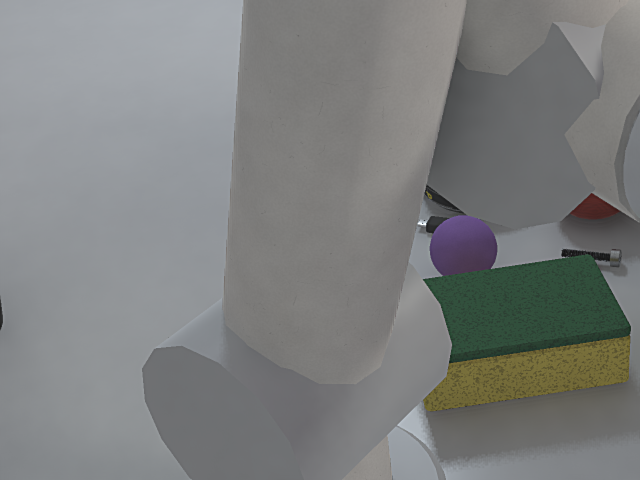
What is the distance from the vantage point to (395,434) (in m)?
0.540

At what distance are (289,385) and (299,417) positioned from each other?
0.50 inches

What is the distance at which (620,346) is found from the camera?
586 millimetres

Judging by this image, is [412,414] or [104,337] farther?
[104,337]

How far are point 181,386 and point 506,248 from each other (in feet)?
1.118

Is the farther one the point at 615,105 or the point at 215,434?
the point at 215,434

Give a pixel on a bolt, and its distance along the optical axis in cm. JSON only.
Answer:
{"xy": [598, 256], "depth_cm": 69.4}

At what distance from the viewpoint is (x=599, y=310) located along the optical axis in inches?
23.46

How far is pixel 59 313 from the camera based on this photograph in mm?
725

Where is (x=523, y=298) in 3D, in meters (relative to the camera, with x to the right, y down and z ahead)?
(0.115, 0.033, 0.613)

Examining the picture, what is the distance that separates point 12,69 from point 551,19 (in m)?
0.854

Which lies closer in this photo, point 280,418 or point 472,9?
point 472,9

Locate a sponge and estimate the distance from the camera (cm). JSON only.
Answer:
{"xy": [529, 332], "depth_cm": 58.7}

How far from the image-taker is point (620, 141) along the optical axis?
0.338m

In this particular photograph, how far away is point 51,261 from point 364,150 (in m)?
0.486

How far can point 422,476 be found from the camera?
51.4 centimetres

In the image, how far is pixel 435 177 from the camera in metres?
0.407

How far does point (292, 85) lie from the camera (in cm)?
33.2

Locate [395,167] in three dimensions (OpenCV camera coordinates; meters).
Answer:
(0.025, -0.024, 0.354)
